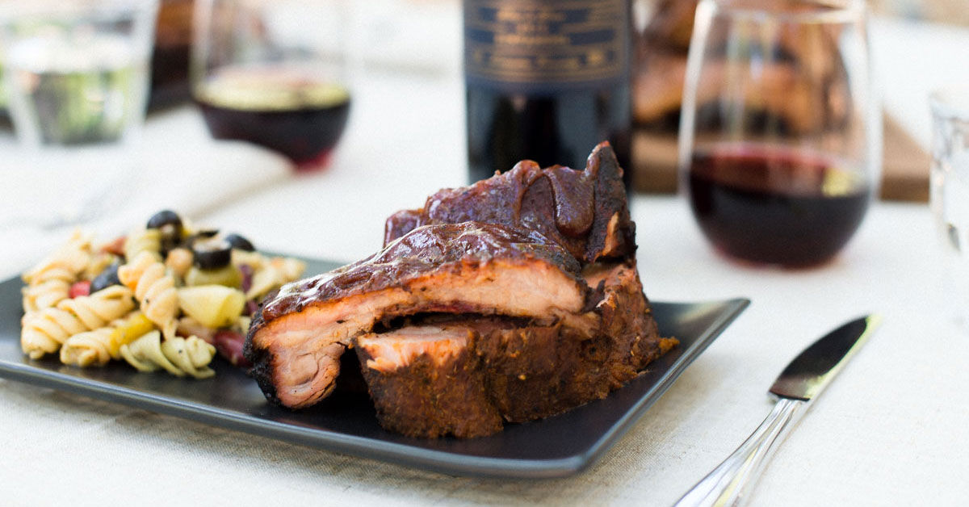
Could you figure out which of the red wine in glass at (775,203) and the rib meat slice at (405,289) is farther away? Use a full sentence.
Out of the red wine in glass at (775,203) and the rib meat slice at (405,289), the one further from the camera is the red wine in glass.
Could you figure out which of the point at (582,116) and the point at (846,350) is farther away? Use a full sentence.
Out of the point at (582,116) and the point at (846,350), the one further from the camera is the point at (582,116).
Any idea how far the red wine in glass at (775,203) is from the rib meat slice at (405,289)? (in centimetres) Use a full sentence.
The red wine in glass at (775,203) and the rib meat slice at (405,289) sit about 26.3 cm from each other.
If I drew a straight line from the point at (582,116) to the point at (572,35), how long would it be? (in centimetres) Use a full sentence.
The real-world distance between the point at (582,116) and the point at (572,35) is approximately 4.2 cm.
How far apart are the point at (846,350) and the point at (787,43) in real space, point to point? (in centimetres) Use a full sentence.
The direct distance between the point at (846,350) and the point at (787,43) works out to 18.6 cm.
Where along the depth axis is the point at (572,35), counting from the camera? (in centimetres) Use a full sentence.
The depth of the point at (572,35) is 75.5 cm.
